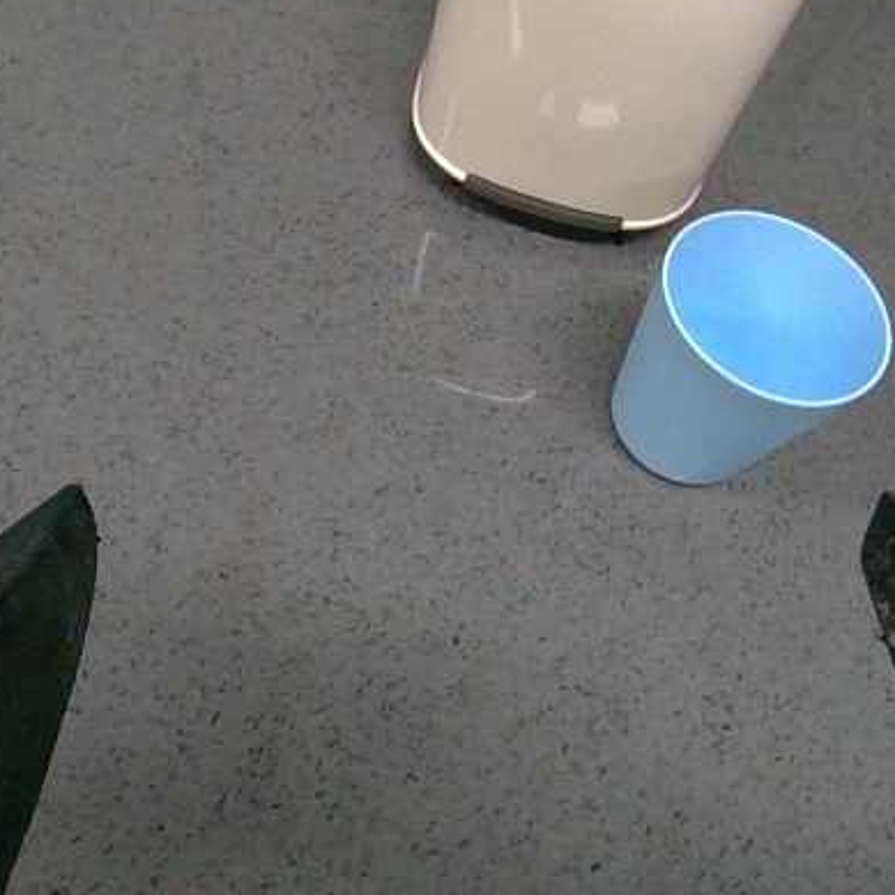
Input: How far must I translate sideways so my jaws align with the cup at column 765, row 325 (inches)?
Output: right by 5.2
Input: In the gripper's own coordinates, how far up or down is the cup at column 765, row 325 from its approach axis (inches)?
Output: down by 3.7
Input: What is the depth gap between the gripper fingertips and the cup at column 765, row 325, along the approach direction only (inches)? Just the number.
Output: 8.8
